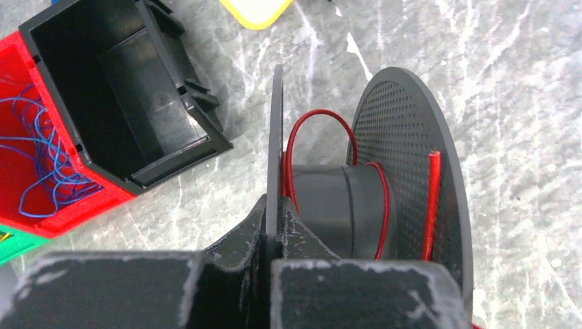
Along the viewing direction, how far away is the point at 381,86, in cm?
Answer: 17.6
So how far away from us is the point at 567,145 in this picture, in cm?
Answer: 28.2
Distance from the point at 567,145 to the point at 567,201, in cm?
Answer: 5.5
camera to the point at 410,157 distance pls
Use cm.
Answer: 13.8
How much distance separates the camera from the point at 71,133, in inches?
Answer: 10.5
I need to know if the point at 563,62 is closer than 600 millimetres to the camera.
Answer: yes
